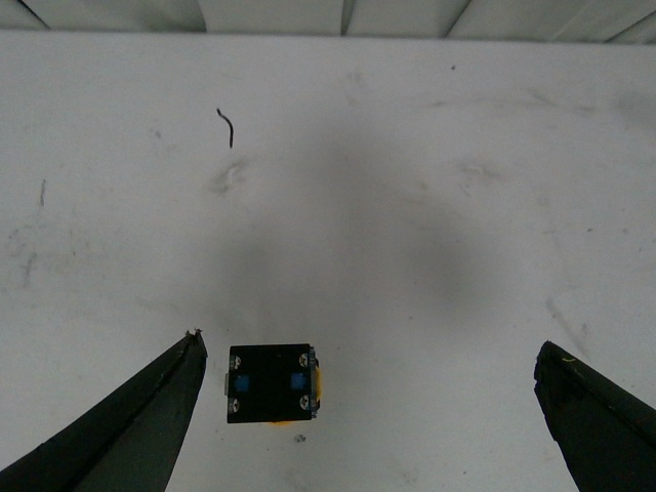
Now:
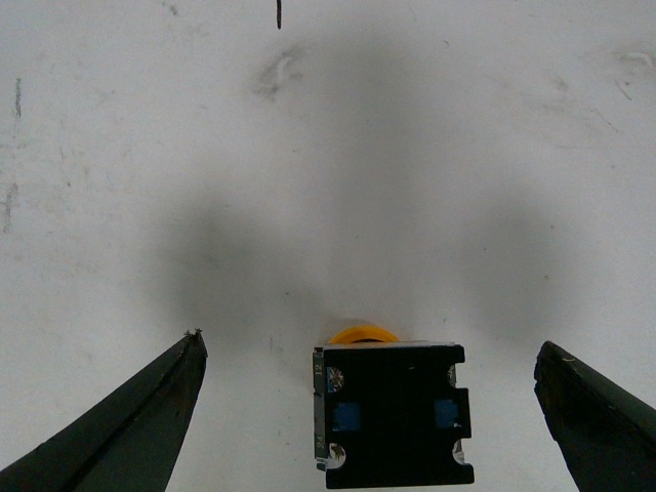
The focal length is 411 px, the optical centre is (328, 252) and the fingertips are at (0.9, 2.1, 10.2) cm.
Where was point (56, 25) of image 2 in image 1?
[74, 144]
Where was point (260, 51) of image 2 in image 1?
[216, 163]
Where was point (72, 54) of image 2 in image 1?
[83, 164]
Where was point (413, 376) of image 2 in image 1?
[279, 360]
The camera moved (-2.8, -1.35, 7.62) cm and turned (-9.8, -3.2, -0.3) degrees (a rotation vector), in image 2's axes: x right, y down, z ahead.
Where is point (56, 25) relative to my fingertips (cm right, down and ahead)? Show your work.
In image 1: (74, 144)
Lens distortion: small
Corrected for the turn = (74, 144) rotated by (9.8, 3.2, 0.3) degrees = (91, 68)
Shift in y = 68 - 25 = 43 px
Pixels from centre = 68 - 252 = -184 px
Depth = (focal length · move down - pixels from centre · move ahead) / shift = (411 · (-1.35) - (-184) · 7.62) / 43 = (-554.85 - (-1402.08)) / 43 = 847.23 / 43 = 19.7 cm
Right of the camera ≈ -13.2 cm
Down from the camera ≈ -11.0 cm
From the fingertips = (right, down, depth) - fingertips = (-13.2, -11.0, 19.7) - (0.9, 2.1, 10.2) = (-14.1, -13.1, 9.5) cm
If I closed now, would that point be between the fingertips? no
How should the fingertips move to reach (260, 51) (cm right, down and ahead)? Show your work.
In image 1: (216, 163)
Lens distortion: small
Corrected for the turn = (216, 163) rotated by (9.8, 3.2, 0.3) degrees = (236, 87)
Shift in y = 87 - 51 = 36 px
Pixels from centre = 87 - 252 = -165 px
Depth = (focal length · move down - pixels from centre · move ahead) / shift = (411 · (-1.35) - (-165) · 7.62) / 36 = (-554.85 - (-1257.3)) / 36 = 702.45 / 36 = 19.5 cm
Right of the camera = (x - centre x) · depth / focal length = (260 - 328) · 19.5 / 411 = -3.2 cm
Down from the camera = (y - centre y) · depth / focal length = (51 - 252) · 19.5 / 411 = -9.5 cm
From the fingertips = (right, down, depth) - fingertips = (-3.2, -9.5, 19.5) - (0.9, 2.1, 10.2) = (-4.1, -11.6, 9.3) cm
If I closed now, would that point be between the fingertips? no
